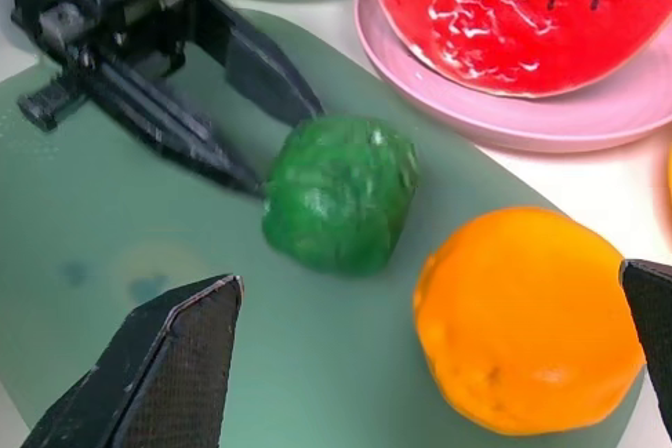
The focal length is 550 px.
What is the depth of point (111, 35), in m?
0.180
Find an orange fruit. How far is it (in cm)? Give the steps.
Location: (527, 330)
Endpoints: (501, 209), (549, 431)
Apparent size = √((549 - 501)² + (431 - 209)²) = 227 px
Actual size ≈ 7.0 cm
Depth = focal length · actual size / apparent size = 550 · 7.0 / 227 = 17.0 cm
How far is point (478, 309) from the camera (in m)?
0.160
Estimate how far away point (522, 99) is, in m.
0.285
